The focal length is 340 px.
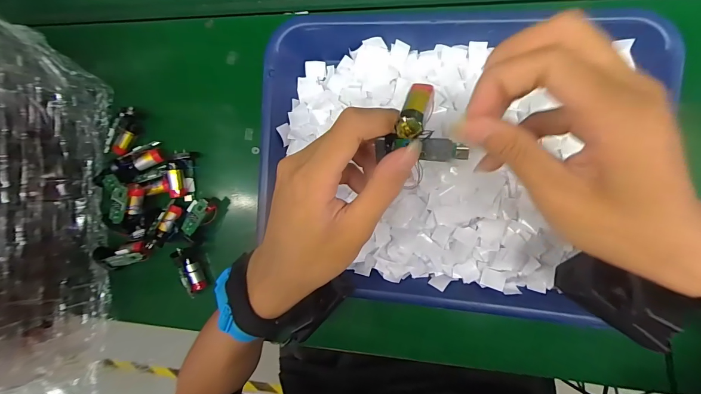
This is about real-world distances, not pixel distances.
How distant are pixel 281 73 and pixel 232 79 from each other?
288 mm

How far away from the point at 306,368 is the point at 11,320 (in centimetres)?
30.8

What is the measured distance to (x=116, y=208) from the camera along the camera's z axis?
0.331 metres

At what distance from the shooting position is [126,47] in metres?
0.364

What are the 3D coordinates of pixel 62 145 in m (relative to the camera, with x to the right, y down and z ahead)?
(-0.281, -0.050, 0.333)

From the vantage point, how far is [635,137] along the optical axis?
133 millimetres

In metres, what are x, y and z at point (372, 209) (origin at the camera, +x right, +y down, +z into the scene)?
(0.013, 0.007, 0.200)

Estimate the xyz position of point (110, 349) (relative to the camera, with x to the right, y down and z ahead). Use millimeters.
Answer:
(-284, 180, 403)

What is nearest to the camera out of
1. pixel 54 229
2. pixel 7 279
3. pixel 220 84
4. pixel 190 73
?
pixel 7 279

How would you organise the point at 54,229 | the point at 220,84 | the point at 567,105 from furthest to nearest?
the point at 220,84
the point at 54,229
the point at 567,105

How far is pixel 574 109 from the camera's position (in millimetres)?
144

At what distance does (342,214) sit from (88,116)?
316 mm

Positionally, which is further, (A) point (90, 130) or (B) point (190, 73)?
(B) point (190, 73)

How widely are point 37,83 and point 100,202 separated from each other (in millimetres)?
133

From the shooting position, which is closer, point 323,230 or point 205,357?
point 323,230

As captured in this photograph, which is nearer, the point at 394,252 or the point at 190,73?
the point at 394,252

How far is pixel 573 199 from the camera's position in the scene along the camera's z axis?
0.525 feet

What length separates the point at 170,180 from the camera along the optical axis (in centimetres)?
35.3

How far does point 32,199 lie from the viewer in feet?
0.993

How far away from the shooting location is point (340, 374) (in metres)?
0.404

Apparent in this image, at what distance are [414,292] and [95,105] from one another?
37.7 cm

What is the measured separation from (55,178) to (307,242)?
286 millimetres

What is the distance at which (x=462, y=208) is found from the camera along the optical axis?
0.983 feet
